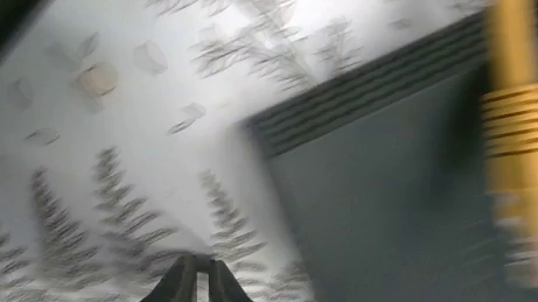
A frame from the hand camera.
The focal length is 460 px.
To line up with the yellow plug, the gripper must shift right.
